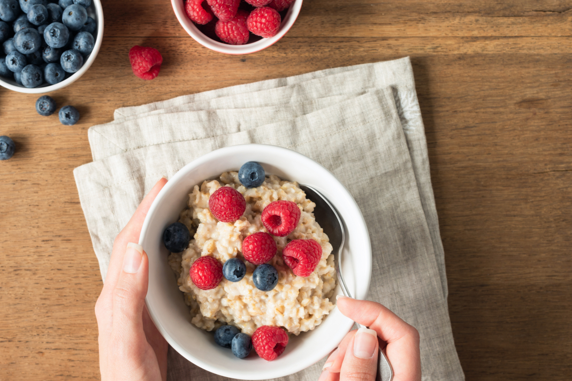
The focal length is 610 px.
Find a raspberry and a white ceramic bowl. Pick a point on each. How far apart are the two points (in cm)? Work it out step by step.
Raspberry: at (280, 218), depth ≈ 37.9 cm
White ceramic bowl: at (174, 300), depth ≈ 41.5 cm
Gap in the image plane ≈ 9.0 cm
Depth gap = 41.5 - 37.9 = 3.6 cm
Straight-line distance = √(gap in the image plane² + depth gap²) = √(9.0² + 3.6²) = 9.7 cm
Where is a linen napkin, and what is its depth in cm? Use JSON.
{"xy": [347, 147], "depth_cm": 48.1}
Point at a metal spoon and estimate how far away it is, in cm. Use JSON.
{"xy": [338, 242], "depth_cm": 41.2}
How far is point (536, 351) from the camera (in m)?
0.507
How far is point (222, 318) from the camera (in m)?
0.413
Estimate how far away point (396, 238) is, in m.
0.481
